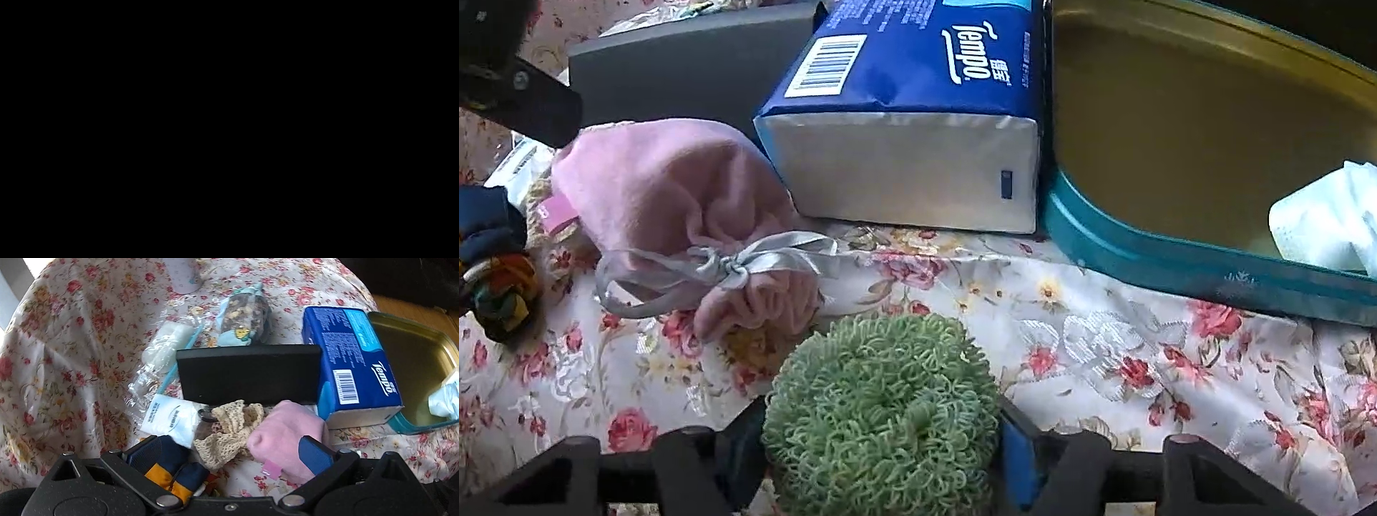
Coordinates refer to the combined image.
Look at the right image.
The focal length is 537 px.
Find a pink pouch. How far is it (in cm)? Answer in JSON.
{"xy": [670, 207], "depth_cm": 15.9}
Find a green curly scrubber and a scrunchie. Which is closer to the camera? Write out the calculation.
Green curly scrubber: at (881, 435), depth: about 10.6 cm
Scrunchie: at (484, 264), depth: about 18.5 cm
Compare the depths: 10.6 < 18.5
Answer: green curly scrubber
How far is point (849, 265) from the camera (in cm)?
19.7
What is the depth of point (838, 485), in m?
0.102
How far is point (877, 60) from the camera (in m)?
0.176
